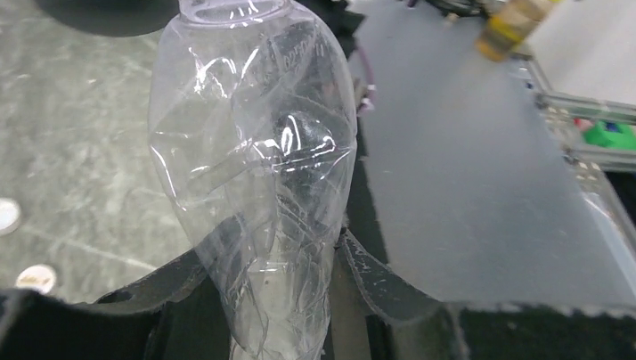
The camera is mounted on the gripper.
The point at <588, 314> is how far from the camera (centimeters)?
3.5
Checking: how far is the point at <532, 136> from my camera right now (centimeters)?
66.7
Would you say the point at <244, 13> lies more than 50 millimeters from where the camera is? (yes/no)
Yes
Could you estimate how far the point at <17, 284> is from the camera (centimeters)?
30.6
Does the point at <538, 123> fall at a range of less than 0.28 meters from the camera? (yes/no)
No
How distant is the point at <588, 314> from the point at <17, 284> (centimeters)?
39.3
